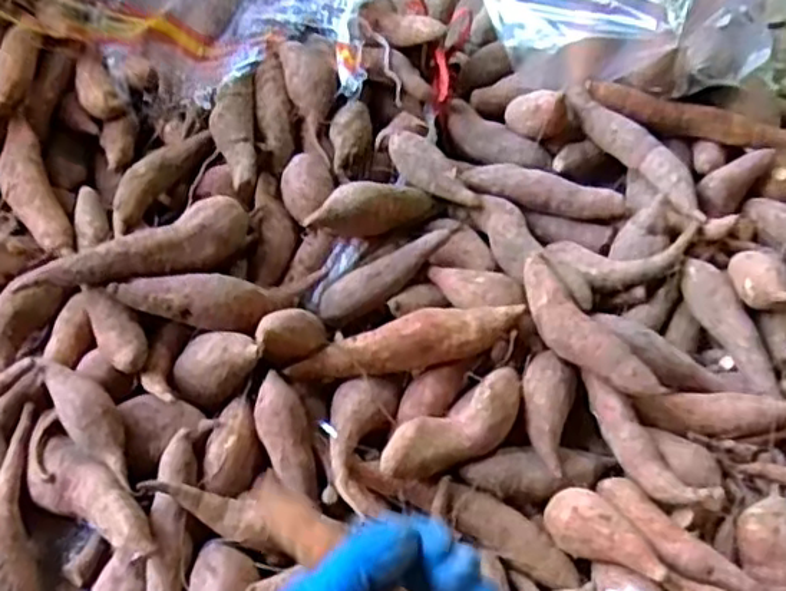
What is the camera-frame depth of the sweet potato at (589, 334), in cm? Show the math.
Edges: (527, 257), (660, 394)
Actual size across the view ≈ 12.6 cm
Apparent size = √((660 - 527)² + (394 - 257)²) = 191 px
Focal length ≈ 820 px
Distance = focal length × actual size / apparent size = 820 × 12.6 / 191 = 54.1 cm
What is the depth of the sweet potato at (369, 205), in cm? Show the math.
Edges: (317, 208), (432, 214)
Actual size across the view ≈ 8.3 cm
Apparent size = √((432 - 317)² + (214 - 208)²) = 115 px
Distance = focal length × actual size / apparent size = 820 × 8.3 / 115 = 59.2 cm
